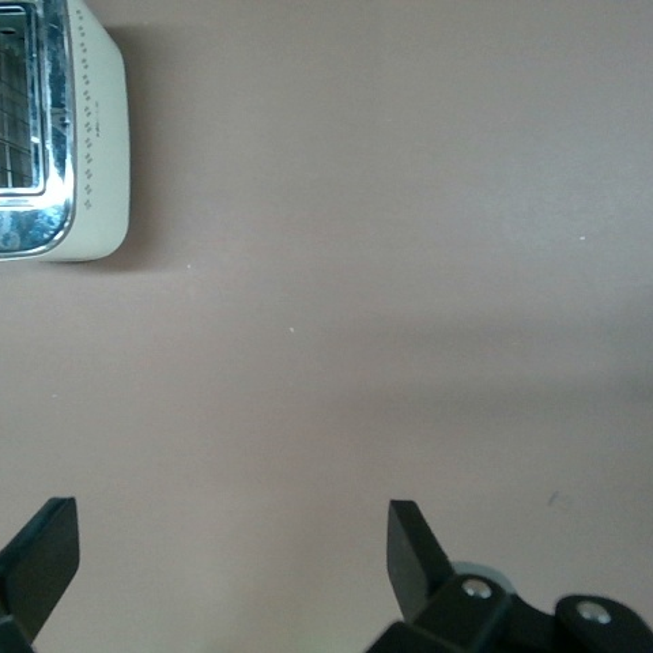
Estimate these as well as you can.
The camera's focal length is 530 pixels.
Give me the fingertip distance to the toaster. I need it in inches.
About 17.6 in.

